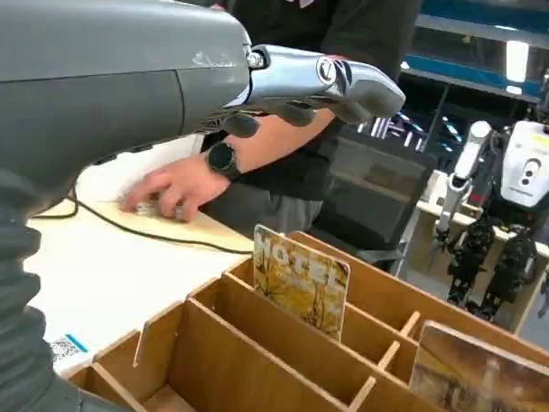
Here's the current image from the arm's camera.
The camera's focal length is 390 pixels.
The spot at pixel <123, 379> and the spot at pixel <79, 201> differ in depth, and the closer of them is the spot at pixel <123, 379>.
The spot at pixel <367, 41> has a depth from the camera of fifty-seven centimetres.
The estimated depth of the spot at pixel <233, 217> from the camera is seventy-seven centimetres.
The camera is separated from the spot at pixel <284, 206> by seventy-five centimetres.
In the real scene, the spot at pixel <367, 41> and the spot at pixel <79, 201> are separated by forty-eight centimetres, point to point.
